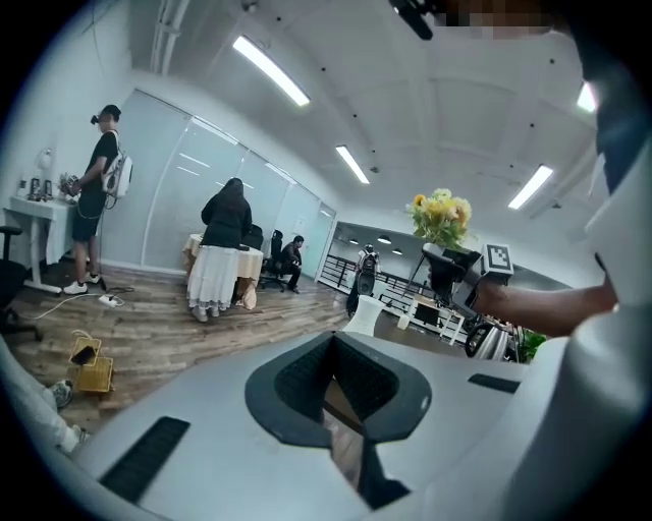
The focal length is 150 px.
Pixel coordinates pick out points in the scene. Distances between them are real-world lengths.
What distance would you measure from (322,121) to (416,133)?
5.882 feet

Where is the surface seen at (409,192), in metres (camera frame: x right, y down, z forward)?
(2.046, -1.791, 3.672)

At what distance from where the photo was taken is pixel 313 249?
450.2 centimetres

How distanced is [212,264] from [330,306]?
227.7 centimetres

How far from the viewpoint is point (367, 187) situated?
14.165 ft

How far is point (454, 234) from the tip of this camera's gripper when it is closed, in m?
0.368

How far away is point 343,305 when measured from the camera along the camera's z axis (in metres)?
3.351

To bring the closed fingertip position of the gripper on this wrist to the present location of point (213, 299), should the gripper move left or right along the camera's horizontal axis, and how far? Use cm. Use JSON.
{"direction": "left", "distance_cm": 116.5}

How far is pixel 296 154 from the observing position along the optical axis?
2877 mm

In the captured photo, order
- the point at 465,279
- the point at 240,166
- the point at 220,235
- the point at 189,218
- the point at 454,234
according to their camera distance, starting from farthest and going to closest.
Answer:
1. the point at 240,166
2. the point at 189,218
3. the point at 220,235
4. the point at 454,234
5. the point at 465,279

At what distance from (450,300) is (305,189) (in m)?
3.657

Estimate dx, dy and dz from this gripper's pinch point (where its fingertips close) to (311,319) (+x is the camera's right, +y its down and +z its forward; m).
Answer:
(-0.320, 0.839, 2.117)

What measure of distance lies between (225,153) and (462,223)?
2.978m

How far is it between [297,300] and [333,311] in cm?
69.6

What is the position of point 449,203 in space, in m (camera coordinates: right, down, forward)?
(0.293, -0.142, 0.317)

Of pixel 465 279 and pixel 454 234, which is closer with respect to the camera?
pixel 465 279

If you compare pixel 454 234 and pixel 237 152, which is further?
pixel 237 152

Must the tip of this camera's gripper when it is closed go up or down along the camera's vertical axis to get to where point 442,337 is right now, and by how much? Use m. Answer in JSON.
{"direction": "down", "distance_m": 1.630}

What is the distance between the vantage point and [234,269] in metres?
1.432

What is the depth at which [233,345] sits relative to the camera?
112.2cm

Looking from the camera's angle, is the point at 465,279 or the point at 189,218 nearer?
the point at 465,279

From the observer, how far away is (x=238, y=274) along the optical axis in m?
1.544

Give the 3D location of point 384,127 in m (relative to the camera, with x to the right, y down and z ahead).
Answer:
(0.997, -2.520, 2.317)

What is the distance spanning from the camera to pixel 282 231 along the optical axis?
322.8 cm

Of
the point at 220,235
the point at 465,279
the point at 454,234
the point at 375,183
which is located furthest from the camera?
the point at 375,183

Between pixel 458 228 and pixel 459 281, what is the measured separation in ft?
0.446

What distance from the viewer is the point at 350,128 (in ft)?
8.082
